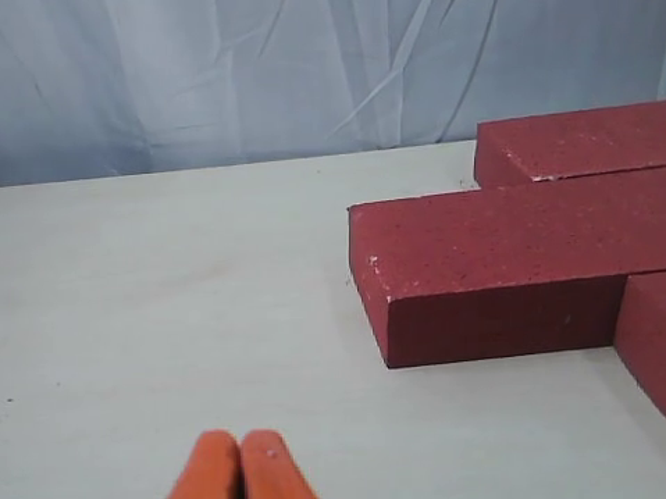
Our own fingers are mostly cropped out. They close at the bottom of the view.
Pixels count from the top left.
fingertip-to-brick at (501, 271) lateral offset (millimeters; count right as positive): +147
the brick at (501, 271) forward distance from tips along the gripper's axis (millimeters): 261
